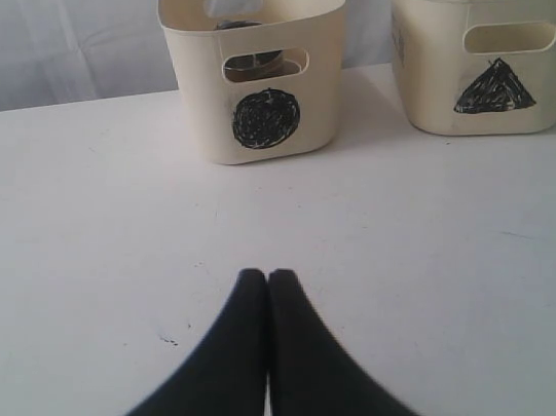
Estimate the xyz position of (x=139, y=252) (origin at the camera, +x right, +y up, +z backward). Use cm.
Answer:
(-11.5, -3.7, -42.0)

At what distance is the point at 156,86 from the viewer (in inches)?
30.14

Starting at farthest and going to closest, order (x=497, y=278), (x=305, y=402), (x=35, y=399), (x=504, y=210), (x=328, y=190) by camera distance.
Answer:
(x=328, y=190), (x=504, y=210), (x=497, y=278), (x=35, y=399), (x=305, y=402)

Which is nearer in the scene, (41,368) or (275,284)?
(275,284)

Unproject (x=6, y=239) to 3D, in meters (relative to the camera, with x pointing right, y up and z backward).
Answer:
(-0.241, -0.028, -0.449)

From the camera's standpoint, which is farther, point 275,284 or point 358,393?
point 275,284

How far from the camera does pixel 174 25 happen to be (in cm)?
55.4

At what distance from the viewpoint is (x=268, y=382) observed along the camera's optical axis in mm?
98

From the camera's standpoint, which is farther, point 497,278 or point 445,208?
point 445,208

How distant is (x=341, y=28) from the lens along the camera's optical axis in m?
0.463

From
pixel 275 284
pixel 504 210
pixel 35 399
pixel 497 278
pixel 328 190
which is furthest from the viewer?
pixel 328 190

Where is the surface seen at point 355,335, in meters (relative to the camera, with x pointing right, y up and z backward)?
(0.049, -0.081, -0.336)

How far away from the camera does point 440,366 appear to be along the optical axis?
0.314 meters

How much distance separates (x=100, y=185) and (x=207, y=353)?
0.464 meters

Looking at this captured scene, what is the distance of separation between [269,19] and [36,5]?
0.329 metres

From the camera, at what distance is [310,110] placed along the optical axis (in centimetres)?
49.3

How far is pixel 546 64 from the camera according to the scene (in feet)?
1.504

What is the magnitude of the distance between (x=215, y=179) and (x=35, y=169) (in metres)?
0.209

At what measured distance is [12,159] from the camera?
22.50 inches

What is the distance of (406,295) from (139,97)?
0.484 m

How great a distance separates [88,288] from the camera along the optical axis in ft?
1.279

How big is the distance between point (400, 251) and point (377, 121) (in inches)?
8.81

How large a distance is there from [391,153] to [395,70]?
0.510 ft
